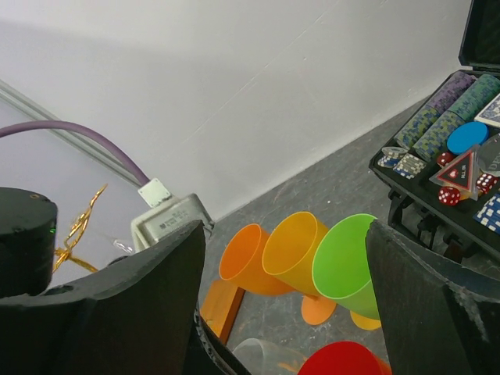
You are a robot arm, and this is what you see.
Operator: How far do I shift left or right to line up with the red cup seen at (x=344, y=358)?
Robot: Right 43 millimeters.
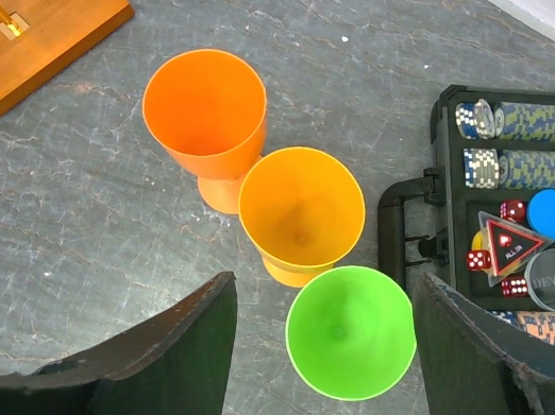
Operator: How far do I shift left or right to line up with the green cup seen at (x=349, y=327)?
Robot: Right 17 millimeters.
